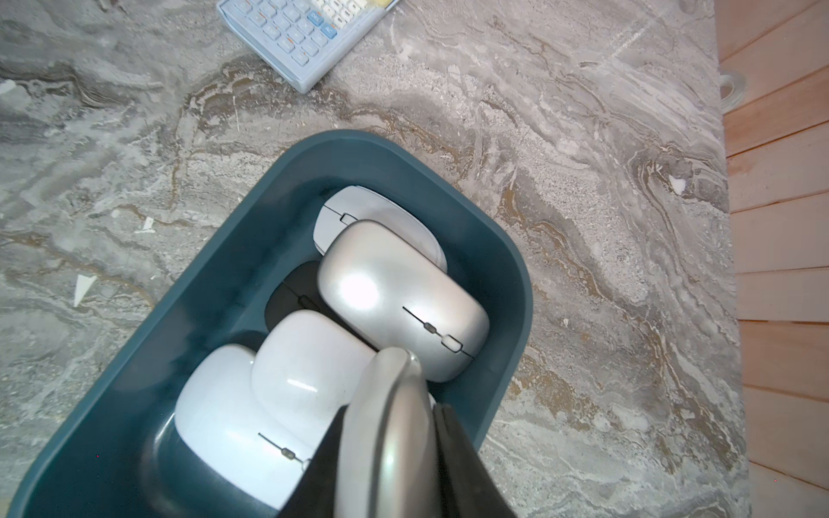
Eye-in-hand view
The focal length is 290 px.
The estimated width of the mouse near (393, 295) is 58 millimetres.
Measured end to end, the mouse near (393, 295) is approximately 110 millimetres.
